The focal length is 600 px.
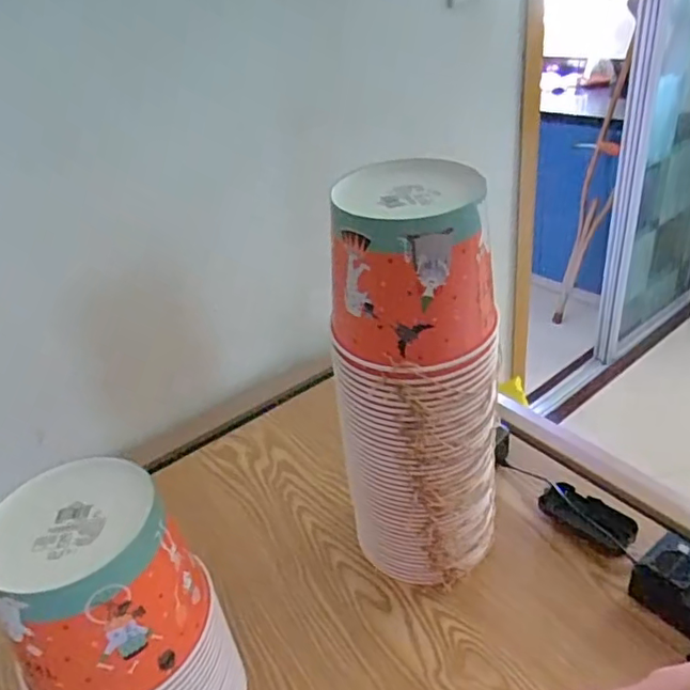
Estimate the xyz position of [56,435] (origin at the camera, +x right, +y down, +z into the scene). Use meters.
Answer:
(-0.408, 0.128, 0.850)

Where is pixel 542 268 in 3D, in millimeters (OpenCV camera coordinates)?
(813, -315, 2482)

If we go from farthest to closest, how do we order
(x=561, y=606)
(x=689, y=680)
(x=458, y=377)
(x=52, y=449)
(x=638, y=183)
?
(x=638, y=183) → (x=52, y=449) → (x=561, y=606) → (x=458, y=377) → (x=689, y=680)

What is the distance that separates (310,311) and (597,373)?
5.022 ft

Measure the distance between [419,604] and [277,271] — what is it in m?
0.487

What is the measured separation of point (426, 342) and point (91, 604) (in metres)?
0.315

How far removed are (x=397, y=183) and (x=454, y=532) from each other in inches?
14.41

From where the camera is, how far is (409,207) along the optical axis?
0.475 meters

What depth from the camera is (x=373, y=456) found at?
594 millimetres

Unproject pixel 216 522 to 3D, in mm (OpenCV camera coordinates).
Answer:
(-168, 232, 784)

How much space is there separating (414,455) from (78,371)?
0.515 meters

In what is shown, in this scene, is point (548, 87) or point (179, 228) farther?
point (548, 87)

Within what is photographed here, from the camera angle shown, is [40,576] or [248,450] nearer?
[40,576]

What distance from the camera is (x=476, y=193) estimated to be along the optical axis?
478 millimetres

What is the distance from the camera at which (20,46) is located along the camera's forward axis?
60.8 cm

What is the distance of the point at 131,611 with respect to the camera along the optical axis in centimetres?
43.4

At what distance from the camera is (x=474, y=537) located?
2.177 ft

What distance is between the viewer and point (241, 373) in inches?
37.22

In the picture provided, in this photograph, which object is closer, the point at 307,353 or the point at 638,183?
the point at 307,353

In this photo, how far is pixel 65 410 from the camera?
847mm

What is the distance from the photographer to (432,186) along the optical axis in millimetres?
510

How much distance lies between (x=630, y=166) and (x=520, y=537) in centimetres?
168.9

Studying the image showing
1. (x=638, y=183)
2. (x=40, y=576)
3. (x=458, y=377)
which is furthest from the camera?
(x=638, y=183)
